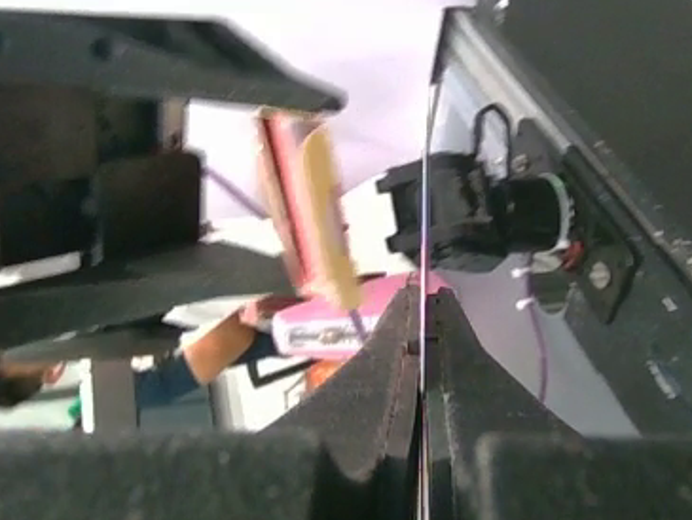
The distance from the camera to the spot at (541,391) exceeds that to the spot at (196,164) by 32.5 cm.
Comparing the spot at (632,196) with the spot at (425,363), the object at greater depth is the spot at (632,196).
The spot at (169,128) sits 31.9 cm from the camera.
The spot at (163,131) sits 31.8 cm from the camera.
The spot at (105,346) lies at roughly 31.3 cm from the camera.
